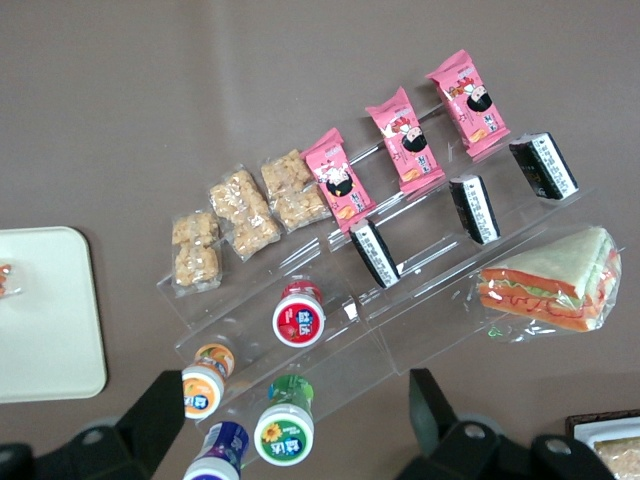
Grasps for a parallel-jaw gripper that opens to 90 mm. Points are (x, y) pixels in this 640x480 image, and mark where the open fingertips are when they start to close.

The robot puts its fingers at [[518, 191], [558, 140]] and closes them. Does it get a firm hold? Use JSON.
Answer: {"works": true}

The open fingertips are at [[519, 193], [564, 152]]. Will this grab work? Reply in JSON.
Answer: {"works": true}

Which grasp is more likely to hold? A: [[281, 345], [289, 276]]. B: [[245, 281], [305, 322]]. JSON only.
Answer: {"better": "A", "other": "finger_hits_object"}

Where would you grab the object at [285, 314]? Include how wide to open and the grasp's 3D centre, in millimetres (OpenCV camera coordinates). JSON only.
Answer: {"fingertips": [[267, 306], [332, 320]], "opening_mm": 76, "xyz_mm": [-27, 82, 436]}

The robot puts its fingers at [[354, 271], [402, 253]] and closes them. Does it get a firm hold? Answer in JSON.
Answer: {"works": true}

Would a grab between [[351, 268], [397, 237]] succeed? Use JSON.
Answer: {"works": true}

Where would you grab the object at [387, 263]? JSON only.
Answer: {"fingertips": [[353, 261], [392, 240]]}

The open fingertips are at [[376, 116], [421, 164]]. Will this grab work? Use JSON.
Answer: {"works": false, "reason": "too_narrow"}

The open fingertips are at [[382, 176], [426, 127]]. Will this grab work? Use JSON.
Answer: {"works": true}

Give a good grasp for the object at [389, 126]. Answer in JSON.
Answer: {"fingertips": [[376, 163], [428, 132]]}

